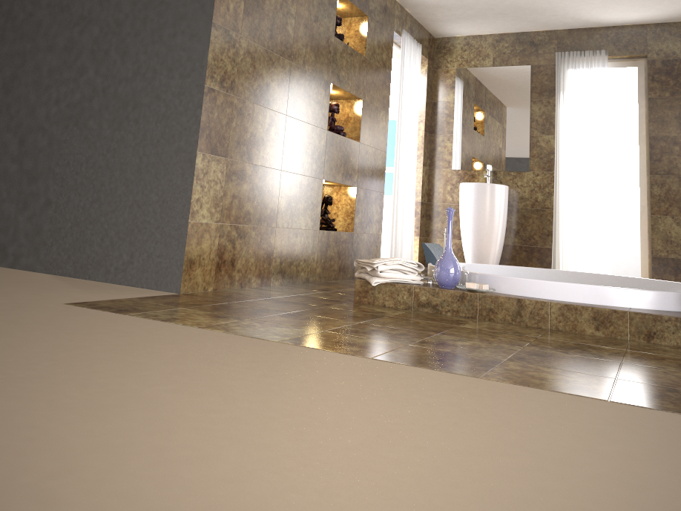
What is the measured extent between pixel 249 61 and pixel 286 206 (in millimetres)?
999

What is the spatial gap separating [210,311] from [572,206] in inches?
170

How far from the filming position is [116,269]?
3508mm

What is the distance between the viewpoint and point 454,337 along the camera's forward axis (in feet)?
8.69

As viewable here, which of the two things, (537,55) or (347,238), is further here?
(537,55)

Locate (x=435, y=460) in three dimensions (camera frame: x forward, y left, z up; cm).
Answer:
(124, -16, -35)

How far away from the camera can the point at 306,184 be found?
4.38 m

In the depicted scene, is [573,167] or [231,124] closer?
[231,124]

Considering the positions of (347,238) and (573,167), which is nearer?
(347,238)

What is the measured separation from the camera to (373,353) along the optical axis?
85.7 inches

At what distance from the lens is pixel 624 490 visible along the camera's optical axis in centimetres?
118

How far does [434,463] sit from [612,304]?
7.44 ft

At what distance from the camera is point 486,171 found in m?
6.47

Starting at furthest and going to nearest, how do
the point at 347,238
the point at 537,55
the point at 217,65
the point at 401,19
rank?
the point at 537,55, the point at 401,19, the point at 347,238, the point at 217,65

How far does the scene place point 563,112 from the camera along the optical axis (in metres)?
6.10

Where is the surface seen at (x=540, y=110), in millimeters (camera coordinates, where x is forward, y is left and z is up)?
(6223, -1978, 1408)

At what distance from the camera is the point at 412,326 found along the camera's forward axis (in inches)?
113

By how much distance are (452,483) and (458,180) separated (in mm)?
5657

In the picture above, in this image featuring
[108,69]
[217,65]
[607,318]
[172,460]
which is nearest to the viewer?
[172,460]

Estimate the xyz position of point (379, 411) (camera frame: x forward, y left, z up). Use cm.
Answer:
(152, -8, -33)

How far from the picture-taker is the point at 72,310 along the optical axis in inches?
99.5

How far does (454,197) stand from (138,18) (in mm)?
3975

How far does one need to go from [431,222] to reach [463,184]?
683 mm
